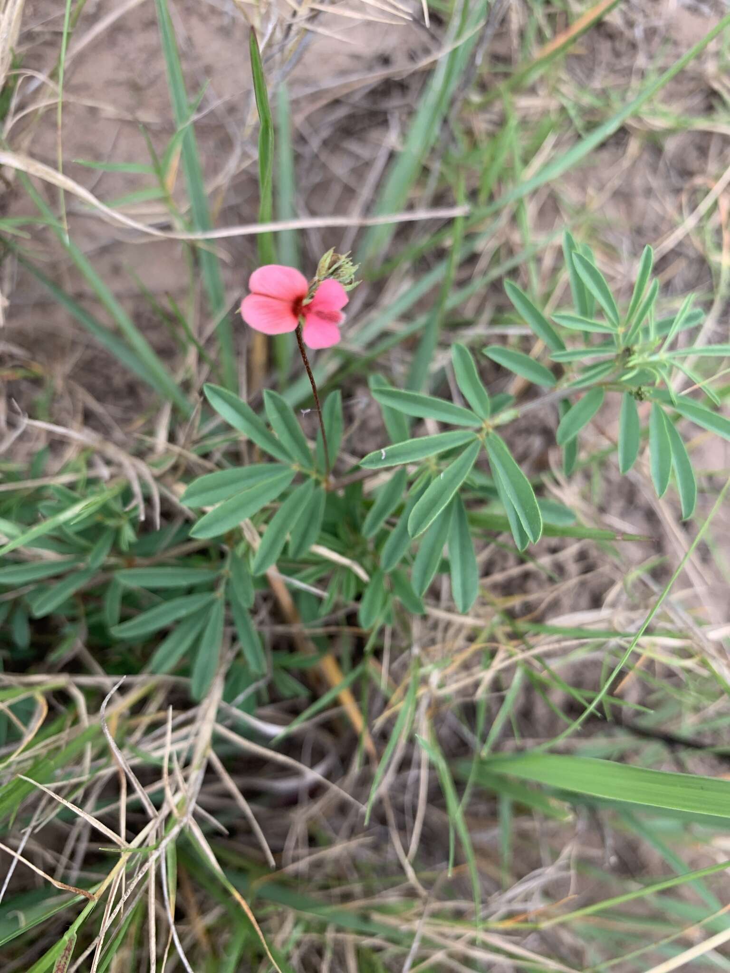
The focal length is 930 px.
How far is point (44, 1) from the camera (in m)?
0.205
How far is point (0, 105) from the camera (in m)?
0.186
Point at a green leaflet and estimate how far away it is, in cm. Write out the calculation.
Pixel: (416, 449)
Edge pixels: (360, 464), (473, 433)
Size in pixels = sqrt((473 - 360)**2 + (464 - 433)**2) = 117 px
Actual size ~ 2.1 cm
Depth = focal length * actual size / size in pixels = 930 * 2.1 / 117 = 16.7 cm
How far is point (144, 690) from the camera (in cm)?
20.4
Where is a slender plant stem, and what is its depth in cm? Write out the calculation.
Pixel: (316, 398)
Edge pixels: (299, 326), (328, 481)
Size in pixels = sqrt((328 - 299)**2 + (481 - 326)**2) = 158 px
Actual size ~ 2.6 cm
Depth = focal length * actual size / size in pixels = 930 * 2.6 / 158 = 15.3 cm
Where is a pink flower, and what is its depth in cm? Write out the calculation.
Pixel: (290, 306)
Edge pixels: (248, 288), (342, 320)
Size in pixels = sqrt((342 - 248)**2 + (320 - 288)**2) = 99 px
Actual size ~ 1.6 cm
Depth = focal length * actual size / size in pixels = 930 * 1.6 / 99 = 15.0 cm
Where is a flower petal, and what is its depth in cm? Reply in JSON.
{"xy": [278, 282], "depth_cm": 15.2}
